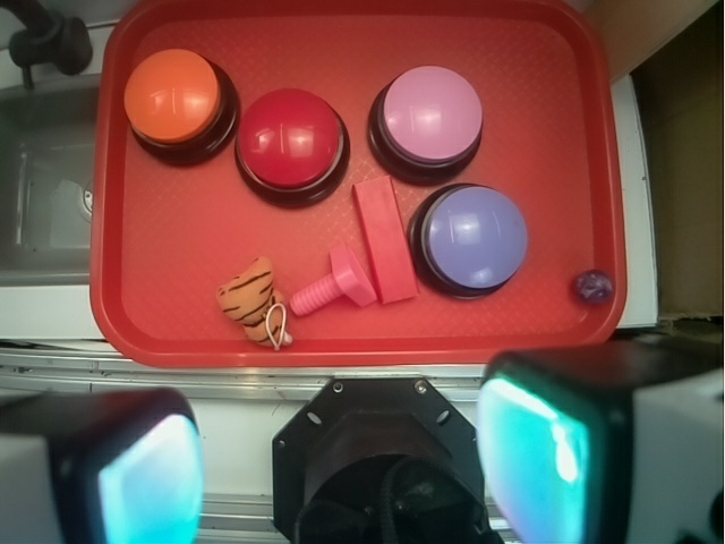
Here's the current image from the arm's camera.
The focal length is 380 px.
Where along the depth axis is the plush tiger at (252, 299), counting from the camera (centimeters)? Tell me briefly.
The plush tiger at (252, 299) lies at roughly 27.7 cm from the camera.

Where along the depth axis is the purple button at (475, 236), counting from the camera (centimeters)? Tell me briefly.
The purple button at (475, 236) lies at roughly 26.1 cm from the camera.

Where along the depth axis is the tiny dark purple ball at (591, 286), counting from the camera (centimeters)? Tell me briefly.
The tiny dark purple ball at (591, 286) lies at roughly 27.4 cm from the camera.

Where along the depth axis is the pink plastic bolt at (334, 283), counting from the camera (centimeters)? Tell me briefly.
The pink plastic bolt at (334, 283) lies at roughly 28.2 cm from the camera.

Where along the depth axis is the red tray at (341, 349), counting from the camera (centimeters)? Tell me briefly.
The red tray at (341, 349) lies at roughly 28.4 cm from the camera.

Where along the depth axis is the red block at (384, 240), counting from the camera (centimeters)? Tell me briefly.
The red block at (384, 240) lies at roughly 28.3 cm from the camera.

